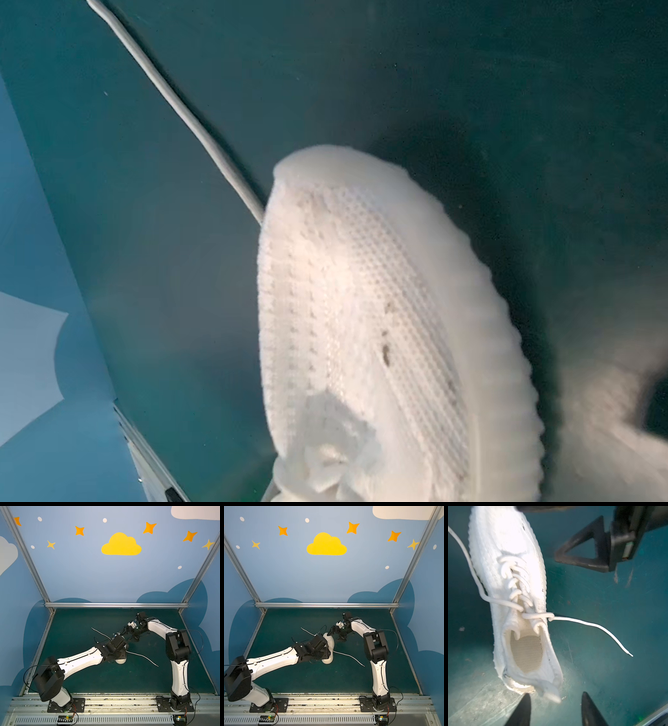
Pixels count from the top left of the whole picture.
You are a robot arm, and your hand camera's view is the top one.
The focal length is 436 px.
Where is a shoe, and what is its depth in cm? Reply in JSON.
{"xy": [370, 310], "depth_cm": 10.6}
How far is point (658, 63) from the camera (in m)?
0.076
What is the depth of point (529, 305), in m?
0.110
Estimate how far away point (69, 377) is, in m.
0.656
